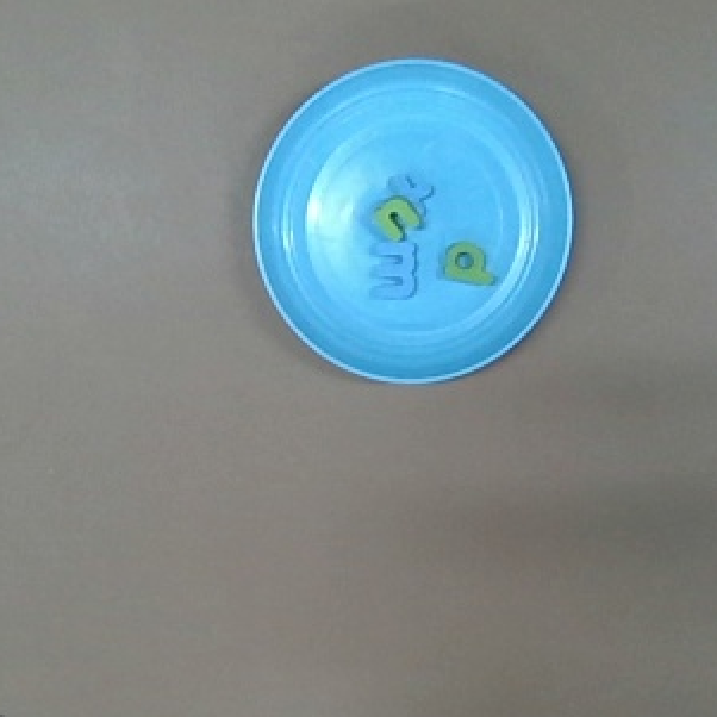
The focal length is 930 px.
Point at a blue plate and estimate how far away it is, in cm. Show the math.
Location: (413, 189)
Edges: (413, 60), (413, 382)
Apparent size = 382 − 60 = 322 px
Actual size ≈ 19.8 cm
Depth = focal length × actual size ÷ apparent size = 930 × 19.8 ÷ 322 = 57.2 cm
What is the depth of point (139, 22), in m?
0.583
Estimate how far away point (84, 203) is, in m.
0.604
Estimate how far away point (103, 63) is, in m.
0.588
